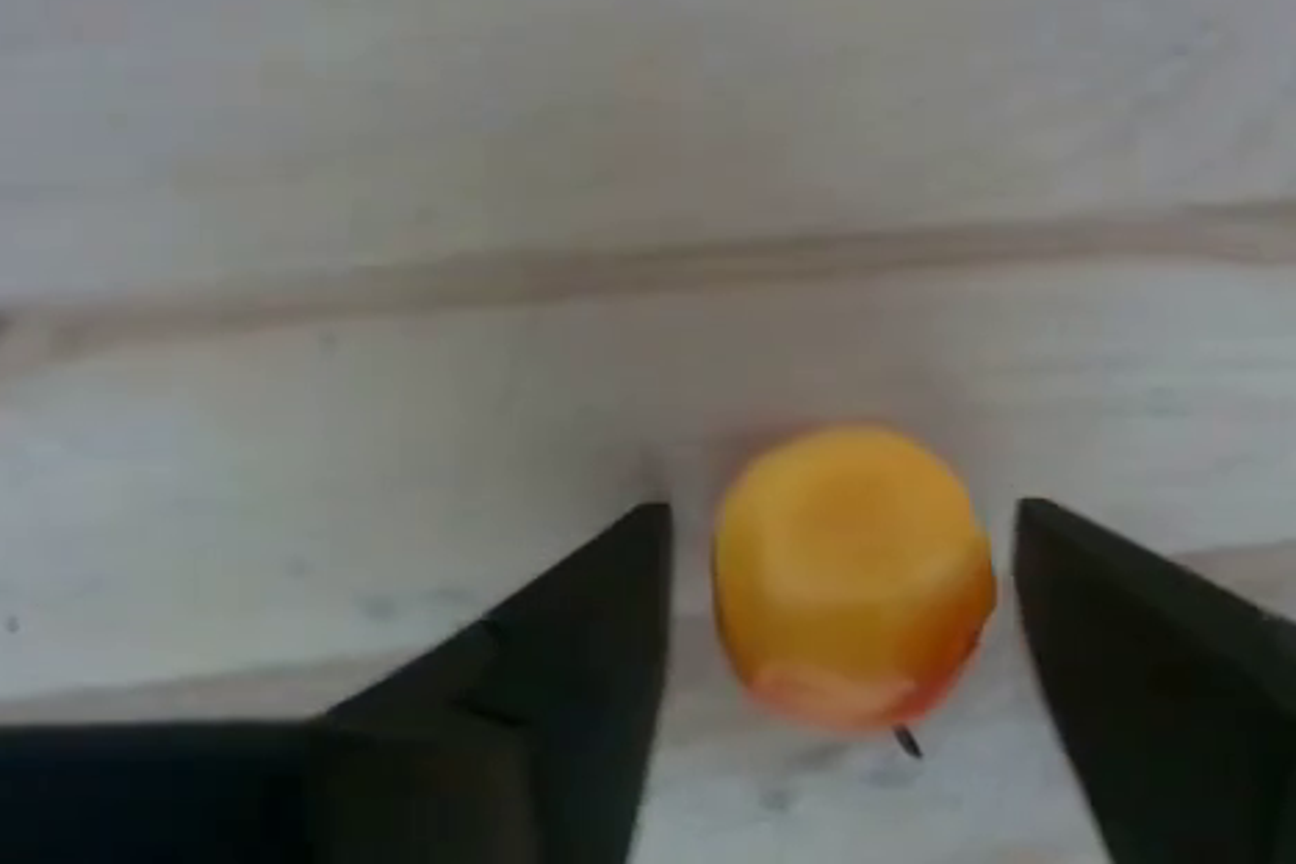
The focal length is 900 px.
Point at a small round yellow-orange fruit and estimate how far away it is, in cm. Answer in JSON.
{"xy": [851, 577], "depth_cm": 8.6}
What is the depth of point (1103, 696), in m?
0.084
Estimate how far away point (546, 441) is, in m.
0.103
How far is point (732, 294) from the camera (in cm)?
10.0
